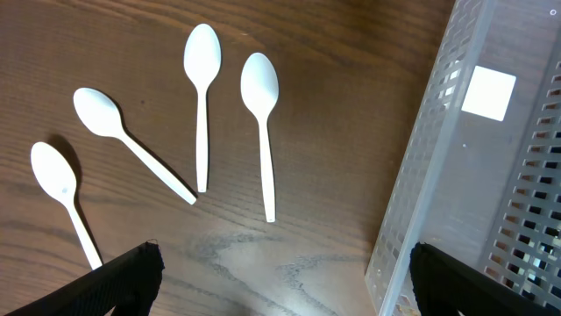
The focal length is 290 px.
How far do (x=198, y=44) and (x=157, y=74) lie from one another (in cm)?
5.2

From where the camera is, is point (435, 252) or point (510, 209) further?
point (510, 209)

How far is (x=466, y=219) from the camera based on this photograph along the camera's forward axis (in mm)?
280

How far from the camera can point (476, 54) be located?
0.634 feet

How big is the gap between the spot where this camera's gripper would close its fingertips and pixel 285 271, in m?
0.211

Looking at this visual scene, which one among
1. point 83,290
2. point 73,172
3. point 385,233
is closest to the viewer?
point 83,290

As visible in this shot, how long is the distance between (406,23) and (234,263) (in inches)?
11.62

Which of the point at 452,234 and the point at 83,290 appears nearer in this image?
the point at 83,290

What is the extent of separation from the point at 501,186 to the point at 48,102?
0.467 m

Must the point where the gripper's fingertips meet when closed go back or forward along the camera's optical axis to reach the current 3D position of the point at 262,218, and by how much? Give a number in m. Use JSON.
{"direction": "forward", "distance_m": 0.194}

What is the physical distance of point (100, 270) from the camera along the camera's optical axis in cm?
7.2

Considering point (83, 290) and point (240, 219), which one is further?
point (240, 219)

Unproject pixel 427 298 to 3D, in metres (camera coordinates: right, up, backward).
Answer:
(0.043, -0.042, -0.084)

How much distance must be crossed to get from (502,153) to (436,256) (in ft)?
0.863

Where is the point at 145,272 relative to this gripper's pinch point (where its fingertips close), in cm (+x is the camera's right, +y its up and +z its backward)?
(-4.1, -0.1, 0.9)

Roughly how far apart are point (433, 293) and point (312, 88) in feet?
0.751

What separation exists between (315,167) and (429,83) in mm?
136

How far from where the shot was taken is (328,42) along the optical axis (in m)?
0.281

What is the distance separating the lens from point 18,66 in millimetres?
292

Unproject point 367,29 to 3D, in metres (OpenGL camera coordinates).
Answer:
(0.083, 0.127, -0.279)

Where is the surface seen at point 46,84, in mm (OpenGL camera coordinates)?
(-245, 76, -291)

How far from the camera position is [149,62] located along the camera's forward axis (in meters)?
0.287

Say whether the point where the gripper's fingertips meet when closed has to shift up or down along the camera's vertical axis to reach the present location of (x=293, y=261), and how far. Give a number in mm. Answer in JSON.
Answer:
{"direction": "down", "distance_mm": 71}

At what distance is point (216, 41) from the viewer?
0.282 meters

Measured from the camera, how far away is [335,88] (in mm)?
282

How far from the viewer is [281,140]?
11.23 inches

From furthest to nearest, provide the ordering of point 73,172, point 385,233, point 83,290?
point 73,172 > point 385,233 > point 83,290
